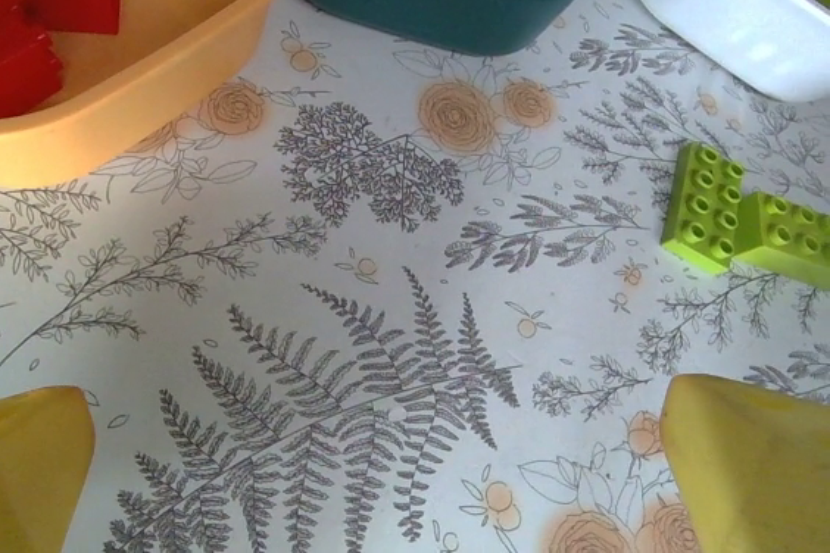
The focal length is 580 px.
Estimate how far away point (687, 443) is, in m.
0.087
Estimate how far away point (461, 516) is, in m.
0.207
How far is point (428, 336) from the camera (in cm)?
23.1
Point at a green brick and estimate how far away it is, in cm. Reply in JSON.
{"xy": [701, 225], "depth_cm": 27.1}
